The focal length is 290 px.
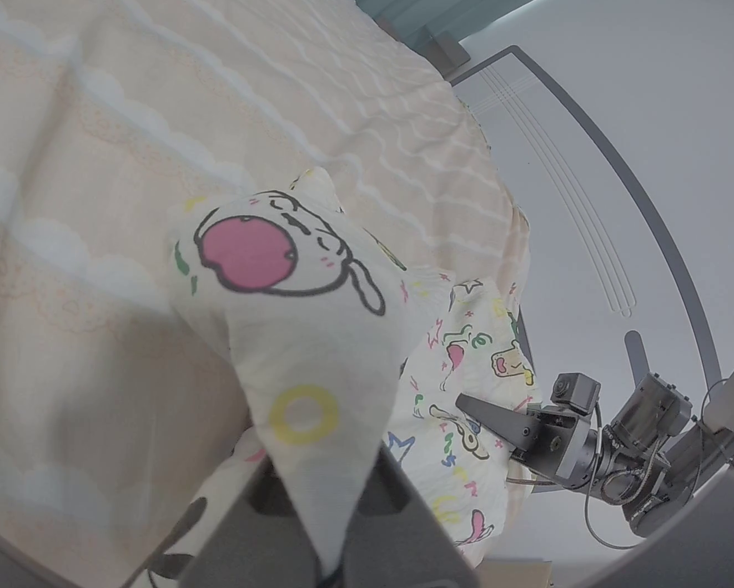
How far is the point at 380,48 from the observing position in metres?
0.571

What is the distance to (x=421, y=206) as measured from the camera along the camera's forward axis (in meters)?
0.344

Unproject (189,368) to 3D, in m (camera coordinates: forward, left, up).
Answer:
(0.095, 0.065, -0.030)

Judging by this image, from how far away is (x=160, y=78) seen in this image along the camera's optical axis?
103mm

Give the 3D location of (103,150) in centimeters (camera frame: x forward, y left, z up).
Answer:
(7.8, 10.7, 5.6)

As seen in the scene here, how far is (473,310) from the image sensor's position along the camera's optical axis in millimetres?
269

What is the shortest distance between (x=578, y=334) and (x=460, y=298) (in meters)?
0.552

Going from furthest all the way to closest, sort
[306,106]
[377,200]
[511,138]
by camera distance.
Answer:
[511,138], [377,200], [306,106]

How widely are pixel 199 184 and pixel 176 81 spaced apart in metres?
0.070

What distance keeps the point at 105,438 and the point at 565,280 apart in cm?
83.7

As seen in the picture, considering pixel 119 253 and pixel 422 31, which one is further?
pixel 422 31

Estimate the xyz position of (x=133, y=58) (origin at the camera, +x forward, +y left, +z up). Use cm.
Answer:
(8.9, 12.1, 12.2)

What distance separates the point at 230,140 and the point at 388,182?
0.631 feet

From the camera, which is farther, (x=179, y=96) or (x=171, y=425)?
(x=179, y=96)

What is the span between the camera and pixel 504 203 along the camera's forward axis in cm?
48.0

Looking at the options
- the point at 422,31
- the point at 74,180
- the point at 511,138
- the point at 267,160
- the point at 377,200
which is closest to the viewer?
the point at 74,180

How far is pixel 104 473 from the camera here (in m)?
0.060

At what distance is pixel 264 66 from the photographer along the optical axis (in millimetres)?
181

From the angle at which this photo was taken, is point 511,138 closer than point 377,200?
No

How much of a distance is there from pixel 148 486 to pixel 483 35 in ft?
5.816

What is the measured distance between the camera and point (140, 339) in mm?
82

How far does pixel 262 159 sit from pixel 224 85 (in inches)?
2.37

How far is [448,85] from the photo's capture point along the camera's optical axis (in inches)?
24.36
